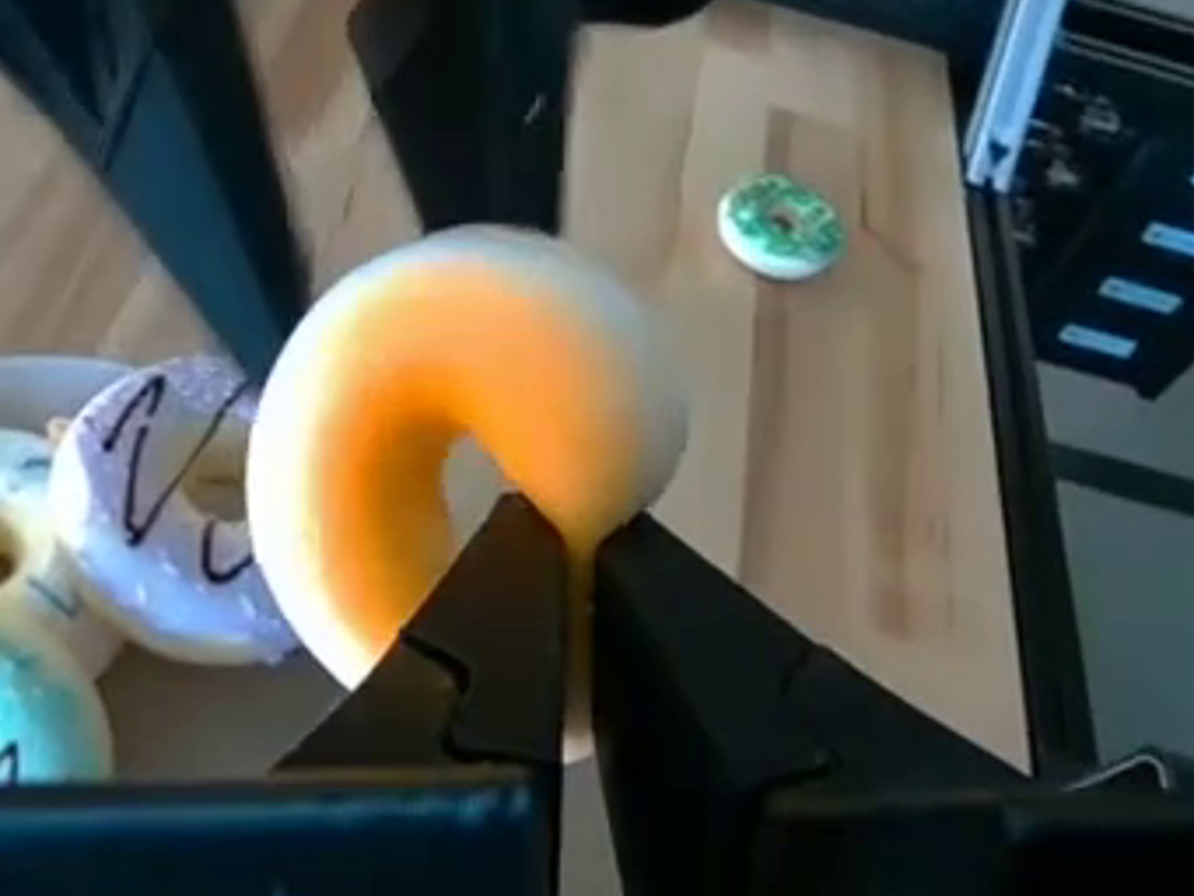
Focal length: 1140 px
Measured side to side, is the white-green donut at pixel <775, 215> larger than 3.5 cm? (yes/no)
Yes.
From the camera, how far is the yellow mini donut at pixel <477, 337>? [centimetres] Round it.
The distance between the lens and the yellow mini donut at pixel <477, 337> is 10 cm.
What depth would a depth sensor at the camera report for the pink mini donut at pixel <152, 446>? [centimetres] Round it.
The pink mini donut at pixel <152, 446> has a depth from the camera of 29 cm.
